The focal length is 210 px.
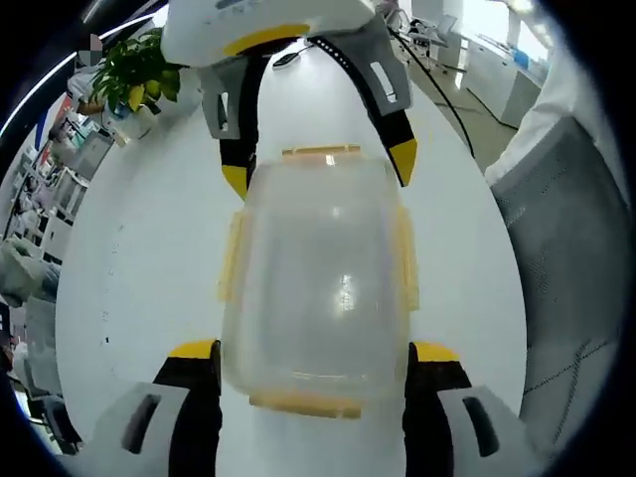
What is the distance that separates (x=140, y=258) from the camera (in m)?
0.24

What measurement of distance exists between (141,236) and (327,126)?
342mm

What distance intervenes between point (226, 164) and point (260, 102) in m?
0.31

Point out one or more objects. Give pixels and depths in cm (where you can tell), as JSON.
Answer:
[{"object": "clear plastic food container", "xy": [318, 268]}, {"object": "dark cable", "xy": [445, 97]}, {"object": "white table", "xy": [149, 248], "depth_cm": 24.4}, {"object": "potted plant", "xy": [134, 75]}]

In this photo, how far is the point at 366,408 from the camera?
137 millimetres

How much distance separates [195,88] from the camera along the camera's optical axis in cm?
36.6

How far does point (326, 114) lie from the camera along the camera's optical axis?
284mm

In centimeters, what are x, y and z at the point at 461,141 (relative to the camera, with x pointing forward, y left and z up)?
(22.8, -21.8, 15.5)

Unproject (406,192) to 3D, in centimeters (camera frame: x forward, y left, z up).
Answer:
(21.0, -10.0, 5.8)

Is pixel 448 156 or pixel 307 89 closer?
pixel 448 156

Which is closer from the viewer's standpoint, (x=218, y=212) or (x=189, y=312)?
(x=189, y=312)

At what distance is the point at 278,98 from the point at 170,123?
14.12 inches

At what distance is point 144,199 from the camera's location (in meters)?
0.30

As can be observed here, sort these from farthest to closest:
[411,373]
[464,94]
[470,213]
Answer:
[464,94]
[470,213]
[411,373]

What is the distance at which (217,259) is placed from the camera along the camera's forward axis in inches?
8.46

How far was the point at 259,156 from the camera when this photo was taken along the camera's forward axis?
0.27m

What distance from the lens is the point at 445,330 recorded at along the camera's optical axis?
15.1 cm

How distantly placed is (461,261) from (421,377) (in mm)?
150
